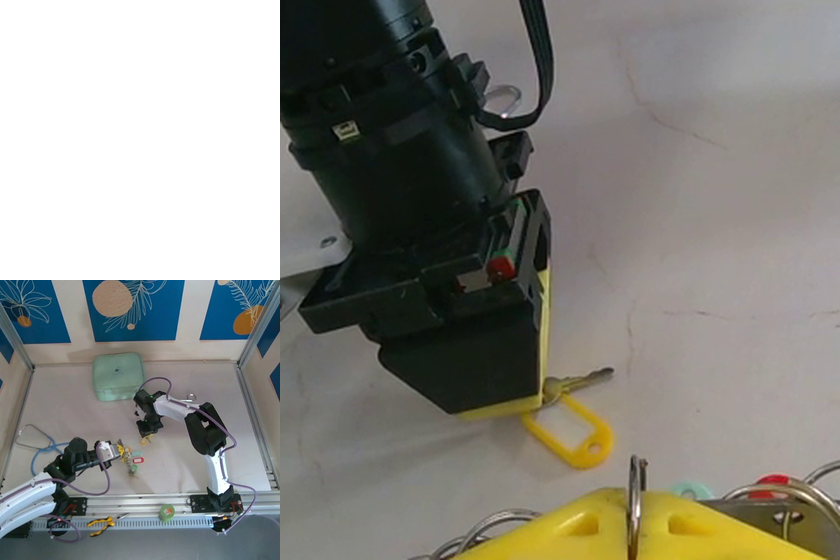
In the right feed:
Q1. is pixel [666, 508] nearer to camera compared to pixel [396, 194]
True or false?
A1. true

Q2. Who's closer to the camera, pixel [594, 10] or pixel [702, 111]?
A2. pixel [702, 111]

Q3. how far away is pixel [579, 260] from the camera in this shot
Measure in mm.
A3. ~353 mm

Q4. Is pixel [543, 372] less than 600 mm out from the lens? True or false?
A4. true

Q5. Can you tell how far pixel [290, 350] is from the camera (mm)?
A5. ~383 mm

Q6. Pixel [579, 260] is how far from pixel [290, 350] (mm)?
A6. ~166 mm

